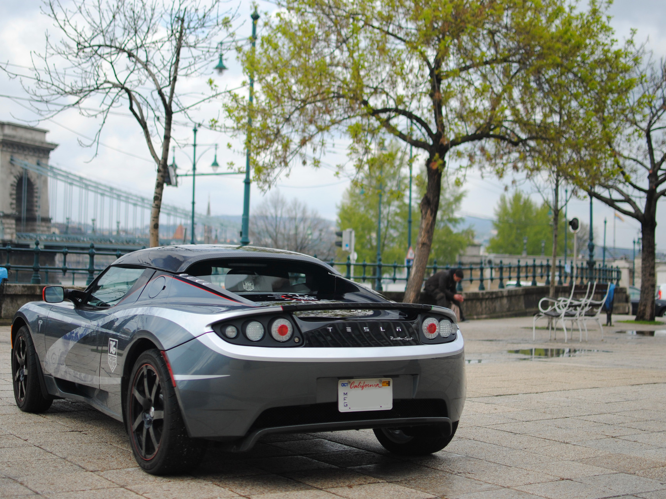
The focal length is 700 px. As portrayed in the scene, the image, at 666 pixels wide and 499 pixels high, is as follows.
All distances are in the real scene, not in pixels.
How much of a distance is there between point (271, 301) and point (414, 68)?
443 inches

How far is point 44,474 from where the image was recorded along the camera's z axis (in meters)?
3.51

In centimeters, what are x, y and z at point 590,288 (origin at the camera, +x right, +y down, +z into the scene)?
(818, 125, 2235)

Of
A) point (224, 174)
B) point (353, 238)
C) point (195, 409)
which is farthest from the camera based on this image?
point (224, 174)

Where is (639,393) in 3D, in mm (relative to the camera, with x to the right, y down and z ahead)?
(2927, 1374, 6733)

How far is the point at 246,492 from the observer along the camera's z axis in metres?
3.29

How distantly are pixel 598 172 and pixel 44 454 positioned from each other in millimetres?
13227

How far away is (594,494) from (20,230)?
7196 centimetres

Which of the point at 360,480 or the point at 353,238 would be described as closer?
the point at 360,480

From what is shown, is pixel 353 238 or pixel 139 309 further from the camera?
pixel 353 238

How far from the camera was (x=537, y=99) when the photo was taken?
14530mm

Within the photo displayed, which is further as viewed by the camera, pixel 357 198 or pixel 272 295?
pixel 357 198

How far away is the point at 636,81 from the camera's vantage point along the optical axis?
14.9 metres

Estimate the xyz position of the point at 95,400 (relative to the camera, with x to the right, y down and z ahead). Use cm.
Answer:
(-147, 94, 431)

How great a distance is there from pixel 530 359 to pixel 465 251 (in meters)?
53.2

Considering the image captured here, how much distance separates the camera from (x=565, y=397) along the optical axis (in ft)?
21.0

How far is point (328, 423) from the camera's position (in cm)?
340

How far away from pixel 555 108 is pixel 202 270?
40.4 ft

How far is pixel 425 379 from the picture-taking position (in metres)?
3.68

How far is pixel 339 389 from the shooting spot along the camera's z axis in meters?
3.43

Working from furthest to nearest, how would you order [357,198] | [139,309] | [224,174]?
[357,198], [224,174], [139,309]

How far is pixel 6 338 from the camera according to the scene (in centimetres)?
1068

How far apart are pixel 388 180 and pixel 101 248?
26501 millimetres
